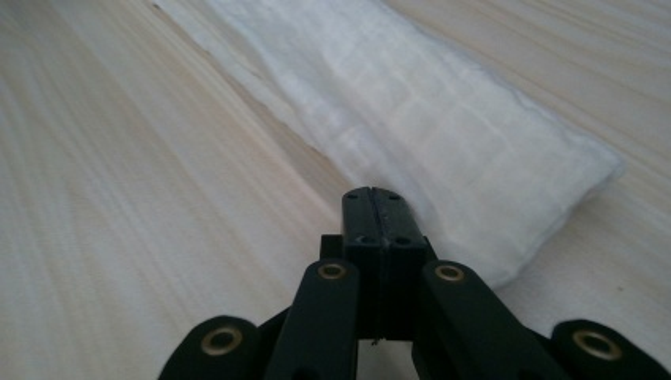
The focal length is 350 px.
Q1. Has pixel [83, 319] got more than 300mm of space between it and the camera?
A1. no

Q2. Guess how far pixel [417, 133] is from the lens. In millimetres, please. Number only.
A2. 110

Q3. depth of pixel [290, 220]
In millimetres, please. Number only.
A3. 121

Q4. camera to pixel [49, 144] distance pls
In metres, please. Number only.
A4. 0.148

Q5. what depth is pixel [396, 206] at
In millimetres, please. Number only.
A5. 90

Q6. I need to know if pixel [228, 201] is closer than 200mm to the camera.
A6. yes

